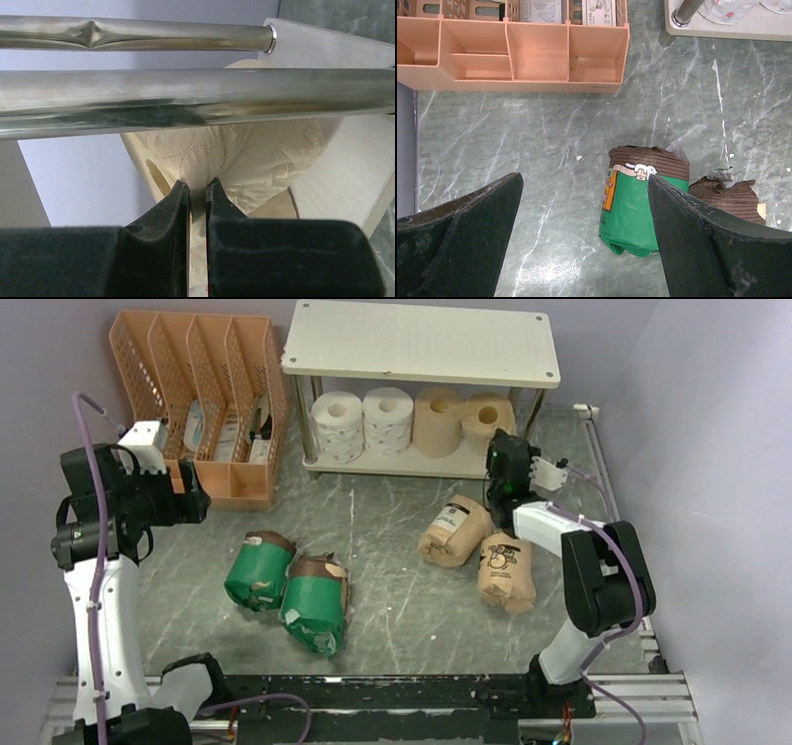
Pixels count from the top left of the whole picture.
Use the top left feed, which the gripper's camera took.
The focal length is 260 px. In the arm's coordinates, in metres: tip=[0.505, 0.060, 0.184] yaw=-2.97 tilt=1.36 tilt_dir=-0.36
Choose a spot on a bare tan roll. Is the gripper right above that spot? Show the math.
Bare tan roll: at (260, 159)
Spot straight below the gripper: (360, 163)
Offset right in the image ≈ -0.009 m
Offset up in the image ≈ 0.006 m
Image right, in the arm's axes = (cos(yaw), sin(yaw)) = (cos(-2.97), sin(-2.97)) = (-0.985, -0.171)
Image up, in the arm's axes = (-sin(yaw), cos(yaw)) = (0.171, -0.985)
Move = offset right × image right + offset up × image up = -0.009 × (-0.985, -0.171) + 0.006 × (0.171, -0.985) = (0.010, -0.004) m
New position = tip + move = (0.505, 0.060) + (0.010, -0.004) = (0.515, 0.056) m
Length of the move = √(0.010² + (-0.004)²) = 0.011 m
Lined up (within 0.02 m)? 0.011 < 0.02, so yes
